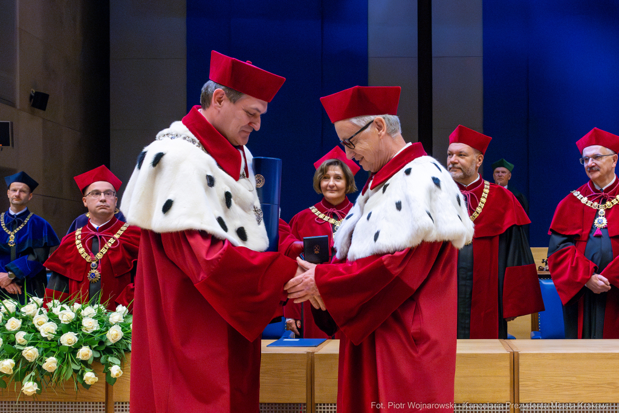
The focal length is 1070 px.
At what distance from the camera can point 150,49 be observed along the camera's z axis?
17.5 metres

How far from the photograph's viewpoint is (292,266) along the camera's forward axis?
13.3 feet

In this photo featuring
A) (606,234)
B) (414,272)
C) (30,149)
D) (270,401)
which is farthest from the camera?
(30,149)

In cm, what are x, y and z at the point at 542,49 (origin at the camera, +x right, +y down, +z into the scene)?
(364, -245, 1677)

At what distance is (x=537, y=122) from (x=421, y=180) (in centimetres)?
1338

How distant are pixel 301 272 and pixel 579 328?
4.48m

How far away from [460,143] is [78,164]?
9.81 metres

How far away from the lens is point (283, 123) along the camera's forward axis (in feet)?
56.3

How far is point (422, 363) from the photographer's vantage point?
3584 millimetres

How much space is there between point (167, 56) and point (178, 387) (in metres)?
14.3

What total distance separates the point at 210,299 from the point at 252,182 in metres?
0.93

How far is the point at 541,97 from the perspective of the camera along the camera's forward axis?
1670cm

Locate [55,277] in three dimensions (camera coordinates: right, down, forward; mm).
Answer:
(-2103, 587, 8898)

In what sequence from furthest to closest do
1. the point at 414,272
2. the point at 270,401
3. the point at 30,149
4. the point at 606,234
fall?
the point at 30,149 > the point at 606,234 > the point at 270,401 > the point at 414,272

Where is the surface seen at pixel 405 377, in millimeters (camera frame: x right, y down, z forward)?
(324, 575, 3605)

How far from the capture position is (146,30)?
691 inches

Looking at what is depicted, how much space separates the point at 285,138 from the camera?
56.3 feet

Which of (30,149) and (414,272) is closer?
(414,272)

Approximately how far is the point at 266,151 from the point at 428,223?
13.8m

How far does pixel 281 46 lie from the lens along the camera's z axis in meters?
17.2

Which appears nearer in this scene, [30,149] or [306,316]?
[306,316]

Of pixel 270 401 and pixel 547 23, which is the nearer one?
pixel 270 401

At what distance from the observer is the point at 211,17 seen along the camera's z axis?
17.2 metres
